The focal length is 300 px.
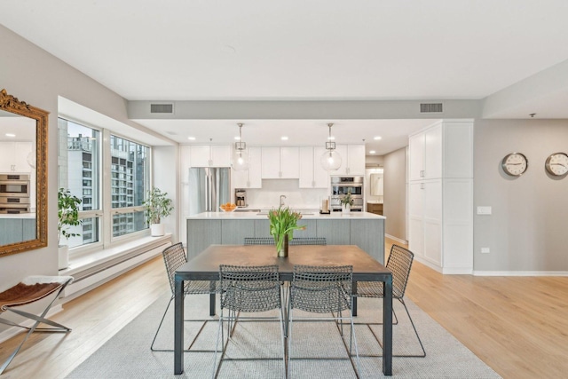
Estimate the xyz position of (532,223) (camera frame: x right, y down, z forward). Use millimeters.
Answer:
(3879, 527, 4766)

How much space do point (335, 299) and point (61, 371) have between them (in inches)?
82.3

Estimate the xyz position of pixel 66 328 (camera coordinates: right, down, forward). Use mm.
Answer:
(-2050, 1311, 2867)

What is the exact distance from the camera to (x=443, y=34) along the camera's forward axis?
2719 millimetres

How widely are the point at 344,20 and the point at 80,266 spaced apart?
408 cm

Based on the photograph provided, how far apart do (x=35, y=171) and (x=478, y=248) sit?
233 inches

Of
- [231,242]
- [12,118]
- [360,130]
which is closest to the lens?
[12,118]

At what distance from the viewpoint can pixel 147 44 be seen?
115 inches

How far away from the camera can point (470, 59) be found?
3246 millimetres

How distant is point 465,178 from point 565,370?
3.07 metres

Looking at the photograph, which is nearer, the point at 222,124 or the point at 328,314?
the point at 328,314

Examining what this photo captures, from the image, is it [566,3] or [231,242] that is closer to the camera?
[566,3]

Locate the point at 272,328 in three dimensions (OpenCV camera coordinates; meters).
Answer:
(-0.11, 1.35, 2.95)

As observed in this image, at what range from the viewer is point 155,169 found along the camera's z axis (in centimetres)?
683

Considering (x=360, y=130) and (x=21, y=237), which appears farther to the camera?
(x=360, y=130)

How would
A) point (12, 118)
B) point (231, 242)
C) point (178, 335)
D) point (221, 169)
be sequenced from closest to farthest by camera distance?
point (178, 335)
point (12, 118)
point (231, 242)
point (221, 169)

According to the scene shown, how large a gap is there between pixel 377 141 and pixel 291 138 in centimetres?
194

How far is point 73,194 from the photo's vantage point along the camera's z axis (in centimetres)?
440

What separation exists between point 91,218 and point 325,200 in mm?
3798

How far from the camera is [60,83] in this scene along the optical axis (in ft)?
10.9

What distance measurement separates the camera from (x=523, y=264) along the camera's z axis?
479 centimetres

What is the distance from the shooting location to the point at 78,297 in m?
3.78

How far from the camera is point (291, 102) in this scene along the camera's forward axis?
4.72 metres
